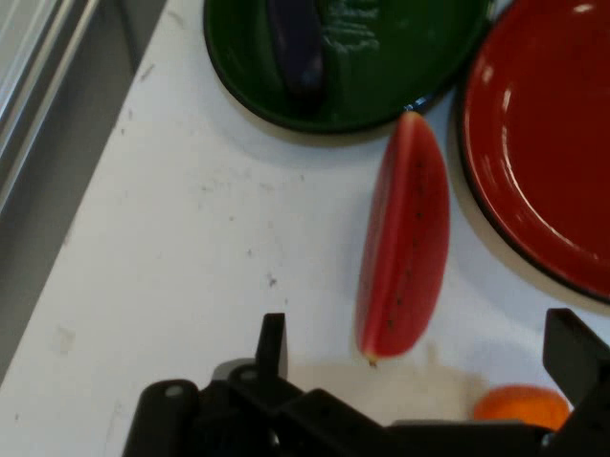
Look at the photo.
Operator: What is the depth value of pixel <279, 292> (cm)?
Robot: 42.7 centimetres.
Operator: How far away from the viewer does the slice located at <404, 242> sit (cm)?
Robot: 33.5 centimetres.
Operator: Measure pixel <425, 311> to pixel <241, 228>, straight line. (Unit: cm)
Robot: 15.9 centimetres.
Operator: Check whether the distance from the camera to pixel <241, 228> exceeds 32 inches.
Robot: No.
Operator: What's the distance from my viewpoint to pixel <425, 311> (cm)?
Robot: 36.4 centimetres.
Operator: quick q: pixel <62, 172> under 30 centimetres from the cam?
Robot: No.
